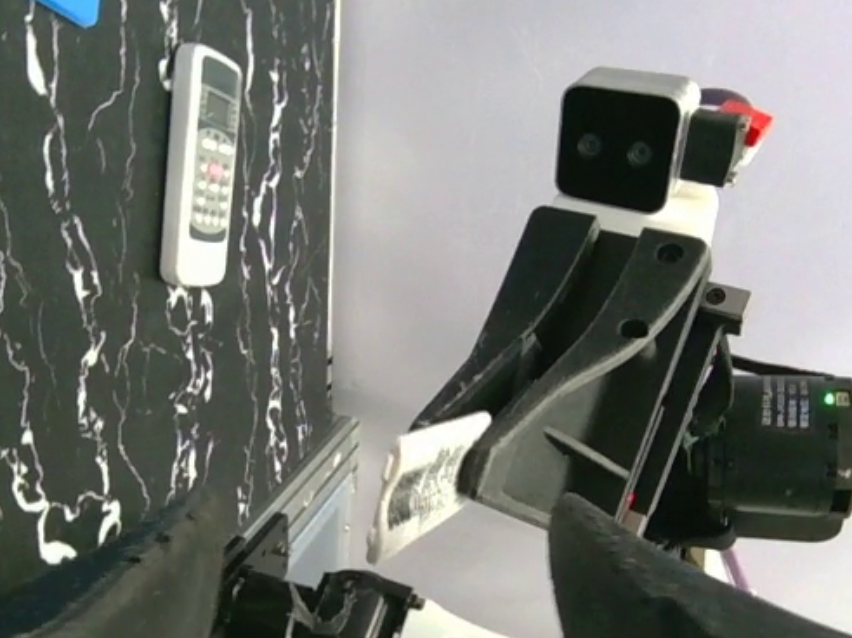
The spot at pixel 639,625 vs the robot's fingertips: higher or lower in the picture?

The spot at pixel 639,625 is lower in the picture.

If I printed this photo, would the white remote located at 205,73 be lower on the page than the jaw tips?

No.

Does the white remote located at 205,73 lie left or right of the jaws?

Relative to the end effector, the white remote located at 205,73 falls on the left.

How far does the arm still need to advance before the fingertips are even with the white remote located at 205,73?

Counting only the direction the gripper points, the white remote located at 205,73 is ahead of the jaw tips by 33.0 centimeters.

